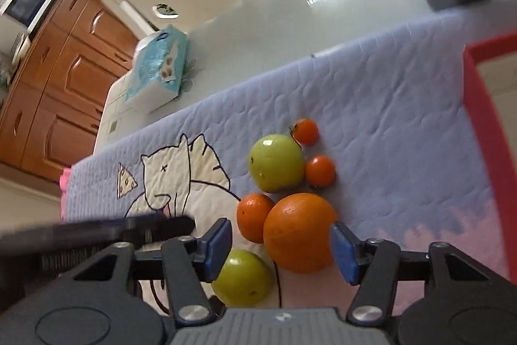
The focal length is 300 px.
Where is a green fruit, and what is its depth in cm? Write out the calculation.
Location: (275, 161)
Edges: (269, 135), (282, 189)
Size in pixels = sqrt((282 - 269)^2 + (189 - 135)^2) = 56 px
Real size ≈ 4.4 cm
Depth = focal length * real size / size in pixels = 300 * 4.4 / 56 = 23.6 cm
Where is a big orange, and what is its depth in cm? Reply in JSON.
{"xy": [297, 225], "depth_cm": 18.7}
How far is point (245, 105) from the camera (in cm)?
29.7
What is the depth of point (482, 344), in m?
0.039
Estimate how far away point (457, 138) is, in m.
0.190
